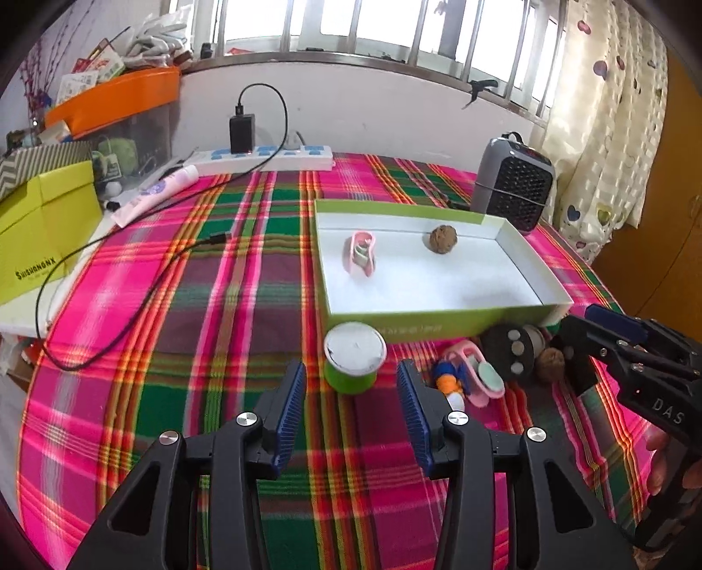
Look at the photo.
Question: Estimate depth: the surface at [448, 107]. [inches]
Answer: 19.3 inches

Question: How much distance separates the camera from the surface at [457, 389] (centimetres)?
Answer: 15.0 centimetres

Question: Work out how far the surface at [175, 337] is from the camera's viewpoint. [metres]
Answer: 0.166 metres

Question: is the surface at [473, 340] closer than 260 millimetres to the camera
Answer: yes

